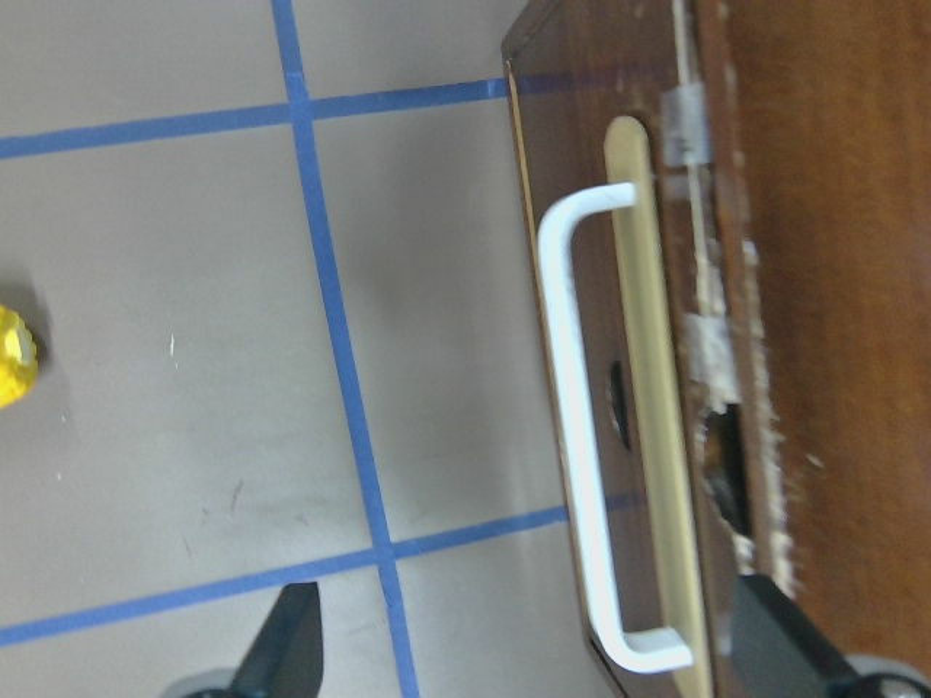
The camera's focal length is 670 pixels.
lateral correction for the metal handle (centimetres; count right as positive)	5.1
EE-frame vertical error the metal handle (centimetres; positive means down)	5.4
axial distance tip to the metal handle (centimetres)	6.8
